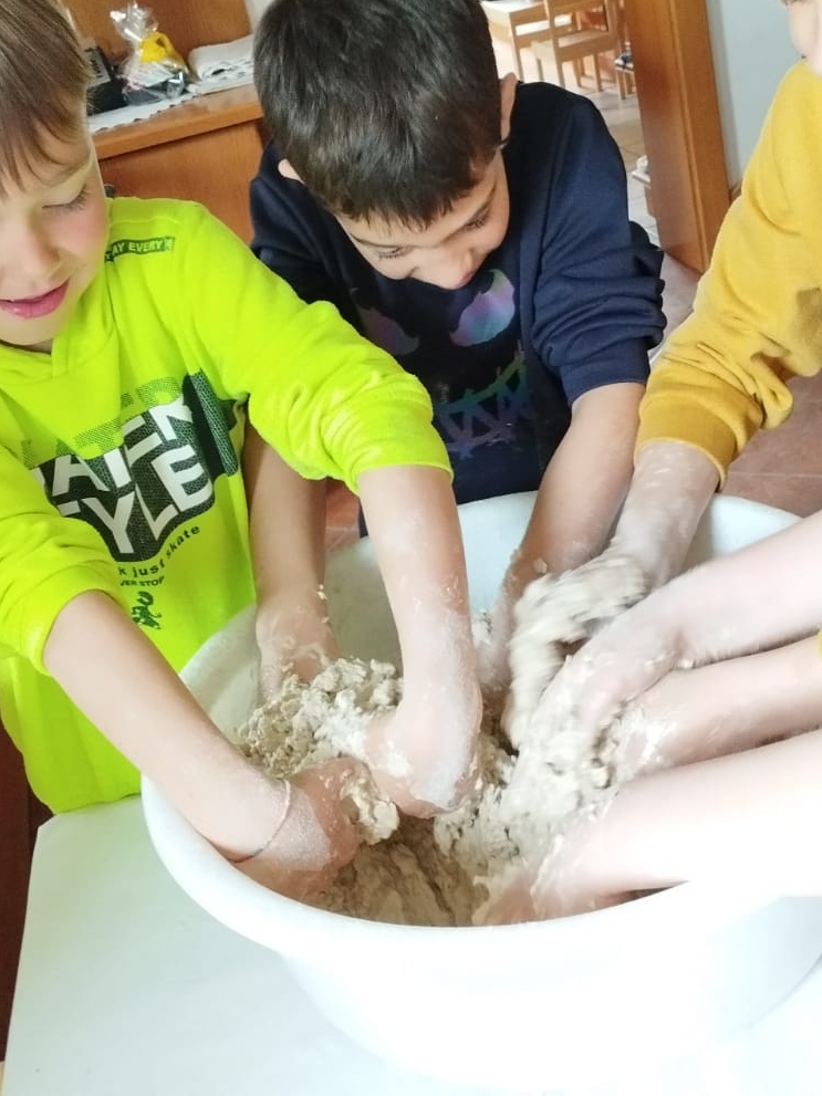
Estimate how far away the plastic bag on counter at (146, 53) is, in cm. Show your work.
Endpoints: (134, 1), (152, 102)
Physical span ≈ 20.1 cm
Apparent span = √((152 − 134)² + (102 − 1)²) = 103 px
Focal length ≈ 1310 px
Distance = focal length × physical span / apparent span = 1310 × 20.1 / 103 = 255.6 cm
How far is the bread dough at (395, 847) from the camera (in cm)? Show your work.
Endpoints: (253, 762), (602, 762)
Physical span ≈ 20.7 cm
Apparent span = 602 − 253 = 349 px
Distance = focal length × physical span / apparent span = 1310 × 20.7 / 349 = 77.7 cm
